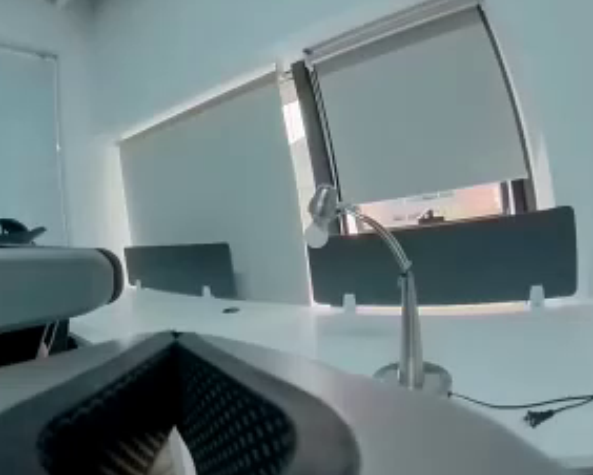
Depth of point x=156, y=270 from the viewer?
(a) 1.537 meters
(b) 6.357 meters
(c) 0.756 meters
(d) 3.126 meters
(a) 1.537 meters
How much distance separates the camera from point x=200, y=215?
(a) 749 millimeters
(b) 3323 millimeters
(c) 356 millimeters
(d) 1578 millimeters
(d) 1578 millimeters
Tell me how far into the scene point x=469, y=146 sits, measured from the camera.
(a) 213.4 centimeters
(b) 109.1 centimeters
(b) 109.1 centimeters
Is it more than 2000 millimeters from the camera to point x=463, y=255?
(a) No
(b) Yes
(a) No
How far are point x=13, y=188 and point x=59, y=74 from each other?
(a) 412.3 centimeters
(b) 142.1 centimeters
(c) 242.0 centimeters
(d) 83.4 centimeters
(d) 83.4 centimeters
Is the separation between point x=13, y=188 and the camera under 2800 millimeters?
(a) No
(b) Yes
(b) Yes
